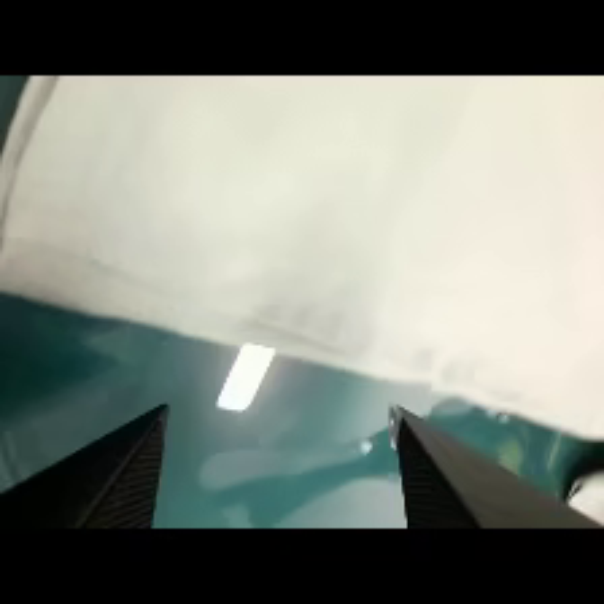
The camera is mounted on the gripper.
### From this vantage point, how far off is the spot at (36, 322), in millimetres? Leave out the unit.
161

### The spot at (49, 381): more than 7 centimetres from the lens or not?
Yep.

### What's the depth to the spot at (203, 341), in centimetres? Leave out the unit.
19.5

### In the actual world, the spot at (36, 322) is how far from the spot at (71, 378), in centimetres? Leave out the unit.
2.0

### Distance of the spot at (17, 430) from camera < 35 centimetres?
Yep.

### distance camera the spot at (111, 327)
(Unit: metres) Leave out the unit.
0.175

